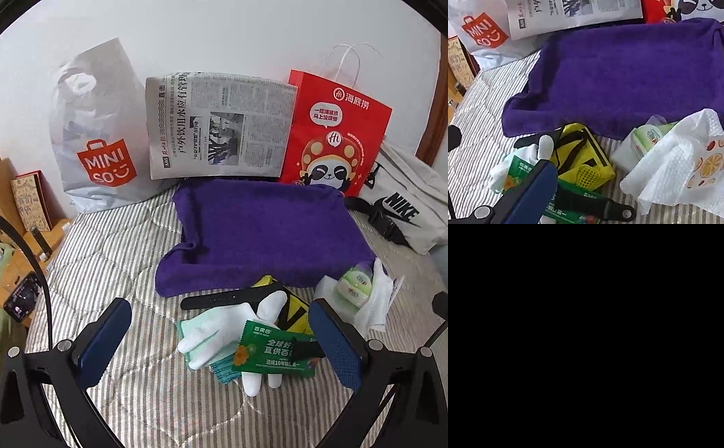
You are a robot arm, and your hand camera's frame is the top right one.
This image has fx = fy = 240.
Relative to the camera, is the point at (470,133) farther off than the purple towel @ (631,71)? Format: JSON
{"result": true}
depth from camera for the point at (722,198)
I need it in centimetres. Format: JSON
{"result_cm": 22.3}
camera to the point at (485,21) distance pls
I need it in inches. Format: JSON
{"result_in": 17.0}
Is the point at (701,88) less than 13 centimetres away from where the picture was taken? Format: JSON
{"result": false}
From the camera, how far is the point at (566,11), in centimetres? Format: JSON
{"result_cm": 44.8}
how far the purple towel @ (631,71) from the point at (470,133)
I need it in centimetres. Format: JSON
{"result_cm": 34.9}
